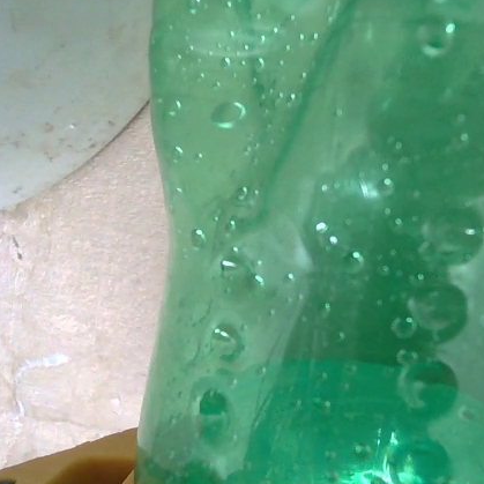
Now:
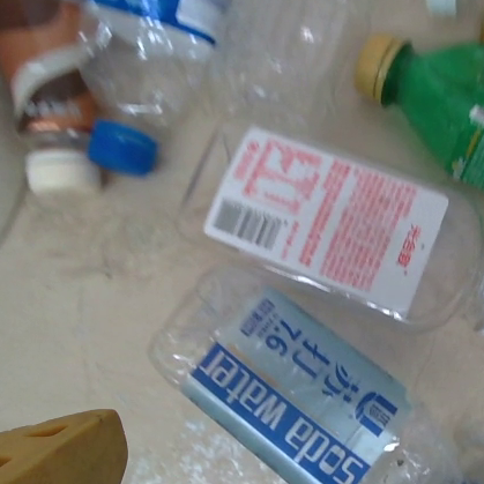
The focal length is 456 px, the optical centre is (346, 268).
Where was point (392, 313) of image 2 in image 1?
out of view
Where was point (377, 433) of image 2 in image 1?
out of view
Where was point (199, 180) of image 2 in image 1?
out of view
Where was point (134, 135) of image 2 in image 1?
out of view
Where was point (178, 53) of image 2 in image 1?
out of view
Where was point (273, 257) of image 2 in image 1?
out of view
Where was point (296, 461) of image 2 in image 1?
out of view
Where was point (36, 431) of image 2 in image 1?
on the gripper
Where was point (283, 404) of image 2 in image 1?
out of view
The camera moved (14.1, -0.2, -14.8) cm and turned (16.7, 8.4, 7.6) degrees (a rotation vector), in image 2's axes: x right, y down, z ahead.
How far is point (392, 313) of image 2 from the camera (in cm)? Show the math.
In image 1: out of view, so can't triangulate
Estimated depth ≈ 18.2 cm
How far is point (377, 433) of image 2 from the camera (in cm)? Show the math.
In image 1: out of view, so can't triangulate
Estimated depth ≈ 16.9 cm
